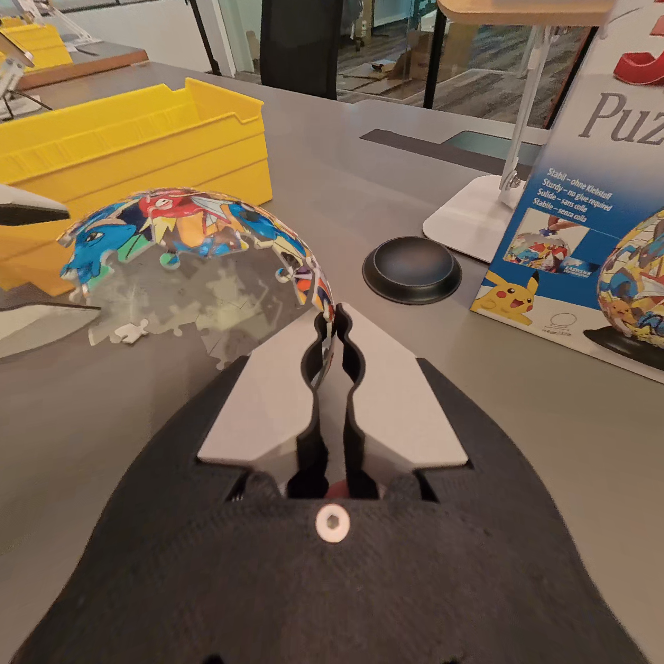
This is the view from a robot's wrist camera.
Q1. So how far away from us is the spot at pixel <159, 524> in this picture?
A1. ~5.2 cm.

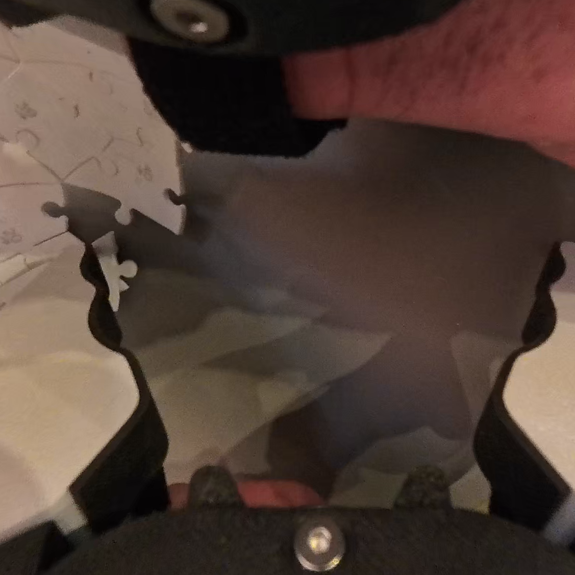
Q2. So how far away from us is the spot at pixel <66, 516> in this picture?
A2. ~6.2 cm.

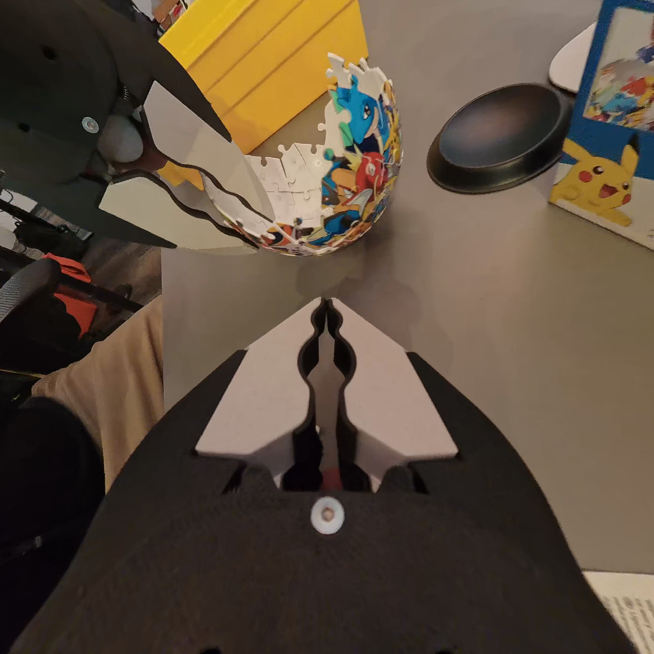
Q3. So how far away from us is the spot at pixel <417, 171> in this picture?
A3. ~22.2 cm.

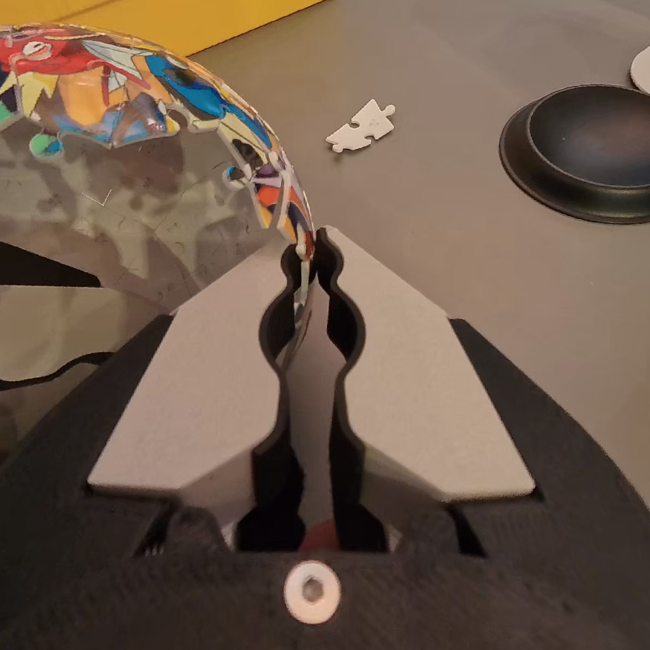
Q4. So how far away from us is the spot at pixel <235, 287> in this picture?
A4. ~10.3 cm.

